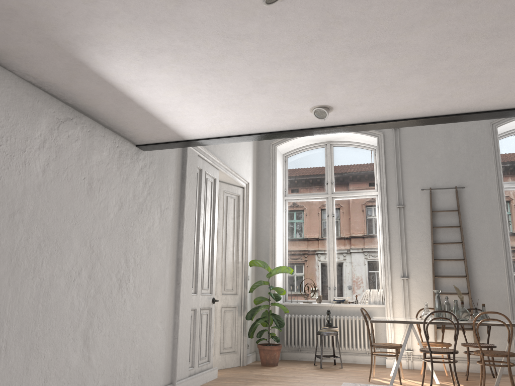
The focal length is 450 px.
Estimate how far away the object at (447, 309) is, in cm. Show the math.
Edges: (445, 296), (449, 319)
Real size ~ 30.3 cm
Size in the image = sqrt((449 - 445)**2 + (319 - 296)**2) = 23 px
Depth = focal length * real size / size in the image = 450 * 30.3 / 23 = 592.8 cm
